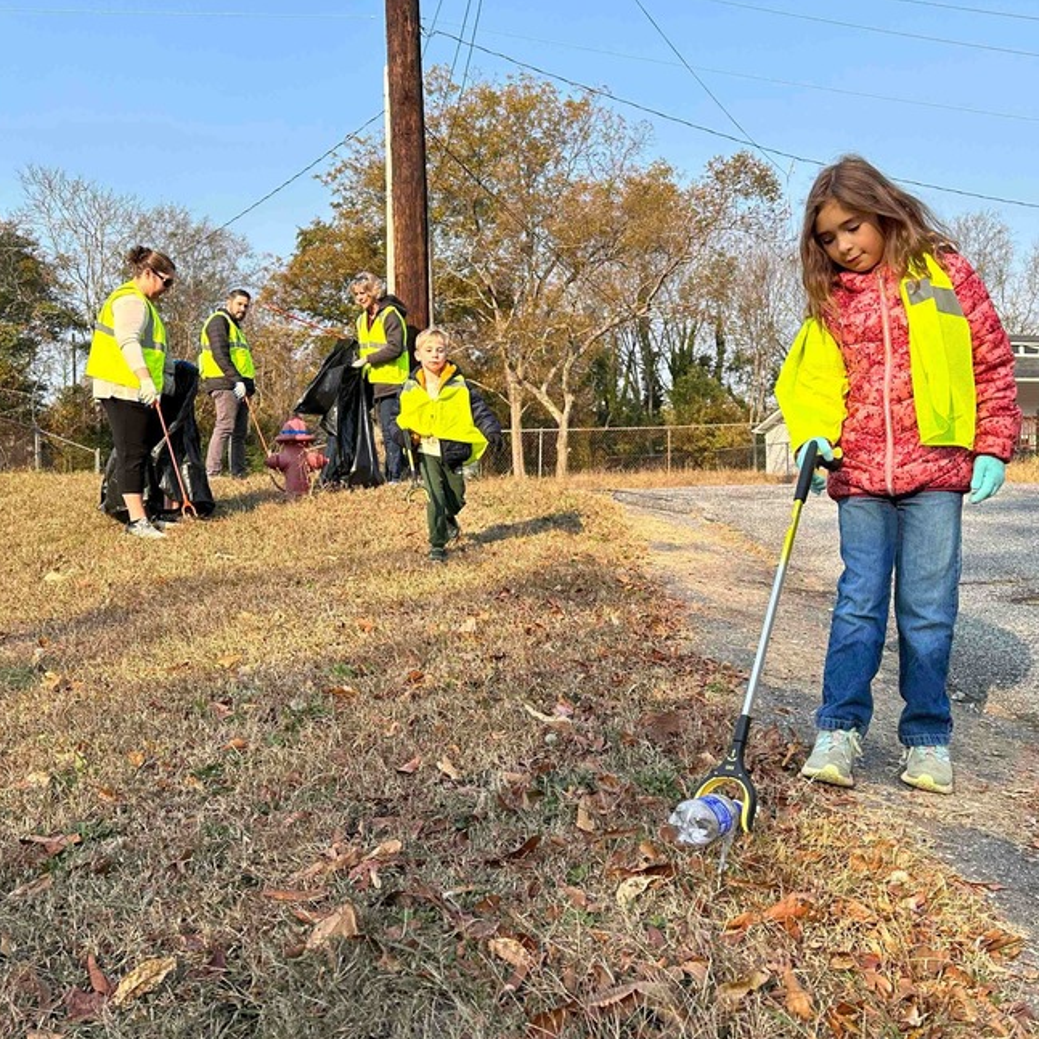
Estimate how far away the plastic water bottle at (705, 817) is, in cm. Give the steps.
Edge pixels: (667, 820), (741, 820)
Real span ≈ 17.6 cm
Span in the image = 741 - 667 = 74 px
Focal length ≈ 1070 px
Depth = focal length × real span / span in the image = 1070 × 17.6 / 74 = 254.5 cm
